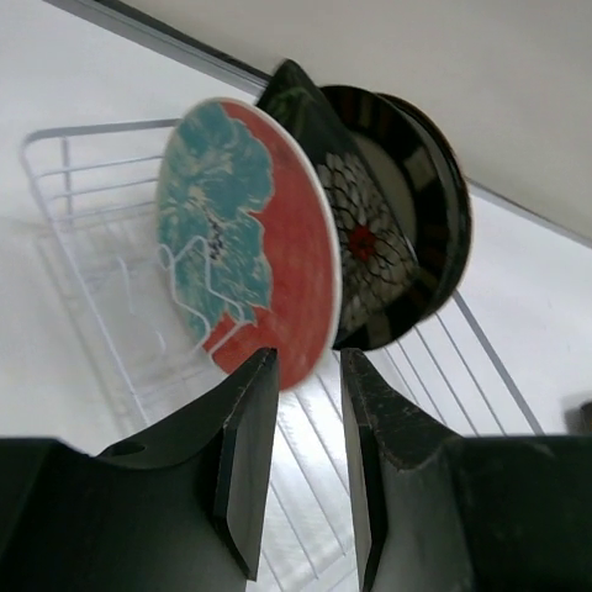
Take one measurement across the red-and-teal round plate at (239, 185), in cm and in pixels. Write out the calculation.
Actual size ≈ 20.6 cm
Opposite edges: (205, 102), (294, 385)
Apparent size = √((294 − 205)² + (385 − 102)²) = 297 px
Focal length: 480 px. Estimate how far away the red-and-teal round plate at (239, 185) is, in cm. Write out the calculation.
Distance from the camera = focal length × actual size ÷ apparent size = 480 × 20.6 ÷ 297 = 33.3 cm
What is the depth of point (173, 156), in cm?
37.9
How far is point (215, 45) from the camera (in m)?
0.597
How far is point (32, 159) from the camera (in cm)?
43.7
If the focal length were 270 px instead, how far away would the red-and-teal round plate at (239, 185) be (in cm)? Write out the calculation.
Distance from the camera = focal length × actual size ÷ apparent size = 270 × 20.6 ÷ 297 = 18.7 cm
